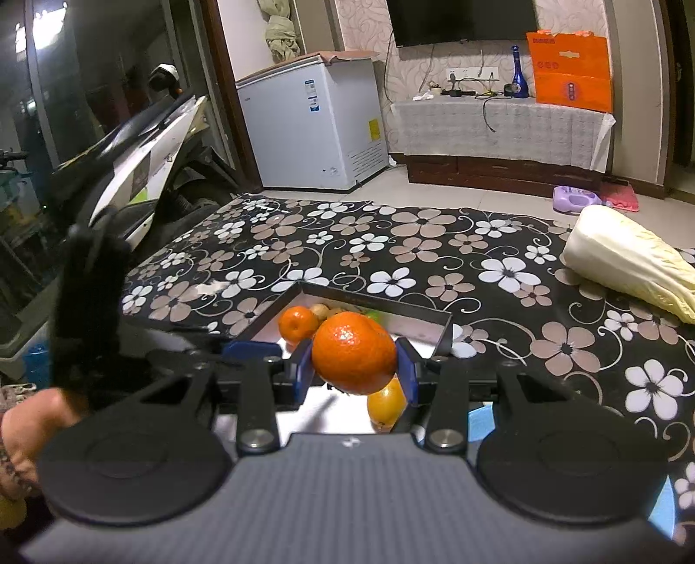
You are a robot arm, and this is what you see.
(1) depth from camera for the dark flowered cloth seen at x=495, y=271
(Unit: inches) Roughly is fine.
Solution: ~14 in.
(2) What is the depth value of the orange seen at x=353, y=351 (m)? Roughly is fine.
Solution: ~0.12 m.
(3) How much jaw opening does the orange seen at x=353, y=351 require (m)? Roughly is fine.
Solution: ~0.04 m.
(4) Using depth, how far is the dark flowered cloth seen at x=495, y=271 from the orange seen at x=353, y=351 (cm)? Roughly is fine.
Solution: ~29 cm.
